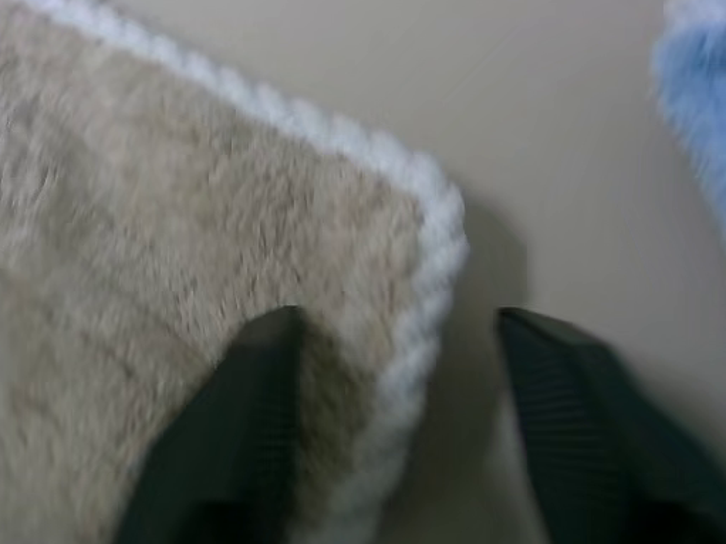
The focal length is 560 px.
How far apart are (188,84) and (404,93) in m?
0.044

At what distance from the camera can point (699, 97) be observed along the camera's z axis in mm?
90

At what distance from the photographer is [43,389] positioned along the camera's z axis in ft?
0.302

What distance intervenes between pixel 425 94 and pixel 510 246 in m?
0.036

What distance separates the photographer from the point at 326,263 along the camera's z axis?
0.321 feet

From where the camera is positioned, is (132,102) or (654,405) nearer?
(654,405)

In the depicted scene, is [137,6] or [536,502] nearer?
[536,502]

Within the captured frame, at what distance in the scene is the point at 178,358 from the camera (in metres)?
0.094

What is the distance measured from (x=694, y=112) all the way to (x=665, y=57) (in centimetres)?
1.1

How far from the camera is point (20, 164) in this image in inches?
4.29

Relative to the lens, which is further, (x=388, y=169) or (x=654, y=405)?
(x=388, y=169)

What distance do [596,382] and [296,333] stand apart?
1.60 inches

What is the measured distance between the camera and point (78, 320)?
9.7 centimetres

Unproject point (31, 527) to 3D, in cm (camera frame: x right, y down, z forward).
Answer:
(-5.2, 4.0, 8.5)

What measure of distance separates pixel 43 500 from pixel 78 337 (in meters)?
0.027

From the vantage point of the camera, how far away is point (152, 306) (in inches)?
3.87

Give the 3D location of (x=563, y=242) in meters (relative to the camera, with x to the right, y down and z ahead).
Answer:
(0.036, -0.005, 0.103)

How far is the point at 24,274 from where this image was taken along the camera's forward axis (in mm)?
100

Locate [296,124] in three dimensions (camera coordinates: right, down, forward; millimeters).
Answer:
(-13, -28, 106)

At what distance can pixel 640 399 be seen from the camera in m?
0.071

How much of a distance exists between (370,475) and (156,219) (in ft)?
0.198
